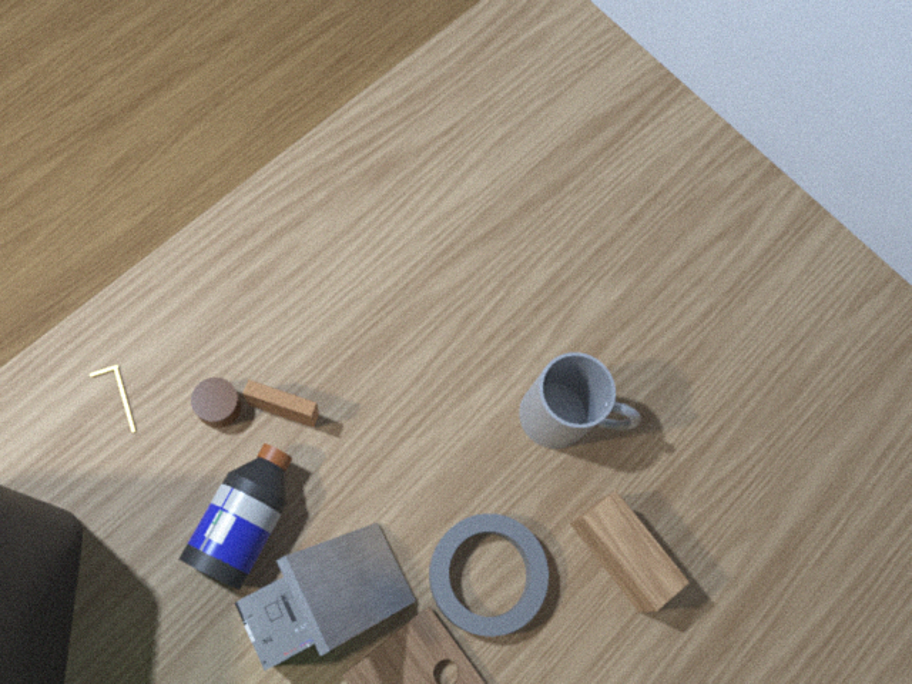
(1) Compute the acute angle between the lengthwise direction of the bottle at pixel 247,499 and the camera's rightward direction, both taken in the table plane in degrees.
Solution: 64
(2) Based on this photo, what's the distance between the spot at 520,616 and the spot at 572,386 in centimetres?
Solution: 22.8
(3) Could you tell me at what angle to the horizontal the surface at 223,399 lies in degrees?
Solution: 0
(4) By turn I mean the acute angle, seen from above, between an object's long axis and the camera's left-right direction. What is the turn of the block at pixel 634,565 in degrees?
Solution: 52
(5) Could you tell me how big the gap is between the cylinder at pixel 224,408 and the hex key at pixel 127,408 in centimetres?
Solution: 5.8
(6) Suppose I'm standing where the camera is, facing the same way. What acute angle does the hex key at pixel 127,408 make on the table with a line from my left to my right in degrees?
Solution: 69
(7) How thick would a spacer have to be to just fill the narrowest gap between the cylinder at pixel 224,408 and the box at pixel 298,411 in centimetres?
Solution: 0.7
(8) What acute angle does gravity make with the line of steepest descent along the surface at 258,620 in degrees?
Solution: 90
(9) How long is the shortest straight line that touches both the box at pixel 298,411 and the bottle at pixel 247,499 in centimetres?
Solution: 3.5
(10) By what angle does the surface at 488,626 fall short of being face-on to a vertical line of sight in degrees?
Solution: 0
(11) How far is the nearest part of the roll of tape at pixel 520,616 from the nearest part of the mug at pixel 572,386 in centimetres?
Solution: 8.2
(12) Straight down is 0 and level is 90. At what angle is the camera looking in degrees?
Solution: 19
